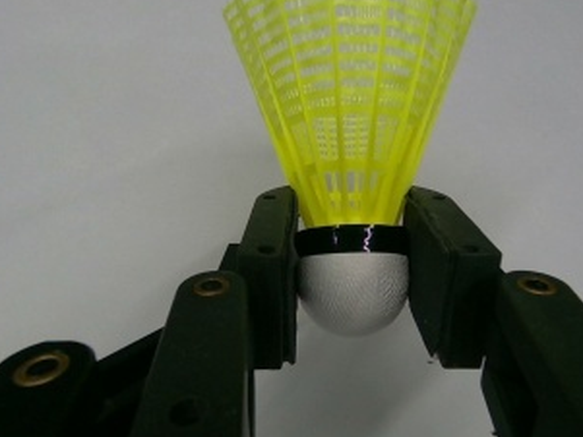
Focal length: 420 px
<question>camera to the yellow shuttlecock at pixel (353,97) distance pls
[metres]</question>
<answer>The depth is 0.080m.</answer>
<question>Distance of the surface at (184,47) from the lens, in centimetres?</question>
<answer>20.2cm or so.</answer>
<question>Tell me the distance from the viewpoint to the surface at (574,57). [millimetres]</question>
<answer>Somewhere near 208mm.</answer>
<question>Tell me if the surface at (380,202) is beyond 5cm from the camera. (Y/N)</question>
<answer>Y</answer>
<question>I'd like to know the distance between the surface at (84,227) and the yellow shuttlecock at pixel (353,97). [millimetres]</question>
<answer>They're about 115mm apart.</answer>
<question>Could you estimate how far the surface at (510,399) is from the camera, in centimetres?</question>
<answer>Estimated at 6.5cm.</answer>
